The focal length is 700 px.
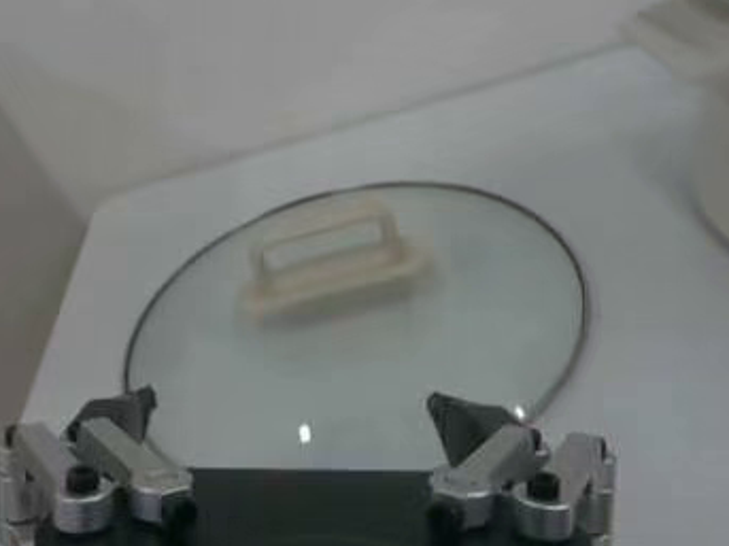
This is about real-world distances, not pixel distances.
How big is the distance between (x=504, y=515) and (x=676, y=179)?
0.370m

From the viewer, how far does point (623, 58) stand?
61.6cm

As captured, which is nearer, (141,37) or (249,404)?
(249,404)

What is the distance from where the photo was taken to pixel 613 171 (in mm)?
492

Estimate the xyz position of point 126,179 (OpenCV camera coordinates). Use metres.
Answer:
(-0.225, -0.088, 0.635)

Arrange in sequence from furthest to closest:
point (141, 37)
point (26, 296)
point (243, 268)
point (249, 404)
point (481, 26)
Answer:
point (26, 296)
point (481, 26)
point (141, 37)
point (243, 268)
point (249, 404)

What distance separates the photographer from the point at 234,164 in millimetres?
628

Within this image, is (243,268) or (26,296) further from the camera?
(26,296)

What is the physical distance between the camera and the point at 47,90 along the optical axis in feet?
1.888

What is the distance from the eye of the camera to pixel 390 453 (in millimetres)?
346

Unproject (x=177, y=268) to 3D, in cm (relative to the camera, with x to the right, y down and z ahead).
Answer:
(-14.0, -0.3, 50.8)

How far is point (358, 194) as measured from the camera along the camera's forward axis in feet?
1.758

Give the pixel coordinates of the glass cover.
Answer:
(360, 317)

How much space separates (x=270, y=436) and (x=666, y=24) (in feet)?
0.912

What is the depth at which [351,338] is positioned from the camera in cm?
40.9

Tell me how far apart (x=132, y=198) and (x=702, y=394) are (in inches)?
18.68

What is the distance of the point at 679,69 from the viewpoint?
0.319 metres

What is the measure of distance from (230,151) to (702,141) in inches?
15.32
